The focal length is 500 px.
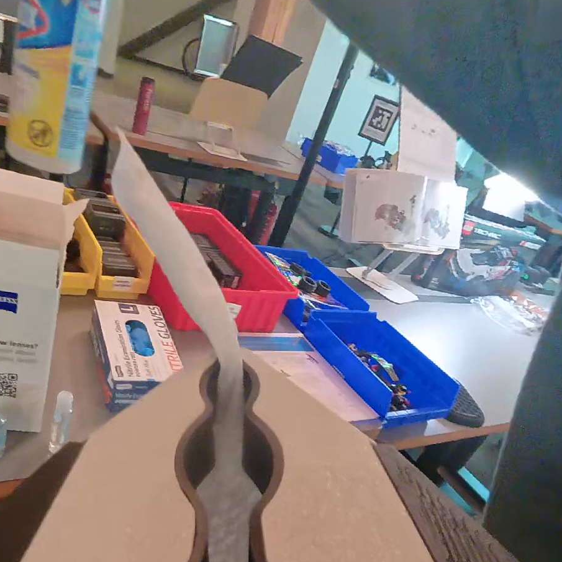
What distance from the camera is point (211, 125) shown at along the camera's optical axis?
8.561 feet

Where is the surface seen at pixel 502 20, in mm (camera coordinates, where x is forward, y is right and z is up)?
(440, 156, 177)

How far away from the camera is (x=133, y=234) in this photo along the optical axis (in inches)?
41.41

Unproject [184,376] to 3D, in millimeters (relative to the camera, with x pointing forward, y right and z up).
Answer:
(113, -23, -23)

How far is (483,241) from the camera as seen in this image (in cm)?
189.5

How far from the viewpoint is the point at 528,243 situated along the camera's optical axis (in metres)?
1.956

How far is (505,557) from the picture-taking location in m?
0.070

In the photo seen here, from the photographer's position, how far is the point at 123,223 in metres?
1.066

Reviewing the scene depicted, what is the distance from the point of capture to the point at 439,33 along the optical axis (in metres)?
0.463

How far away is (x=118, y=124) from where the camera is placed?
2.406 m

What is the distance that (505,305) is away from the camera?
1.935 metres
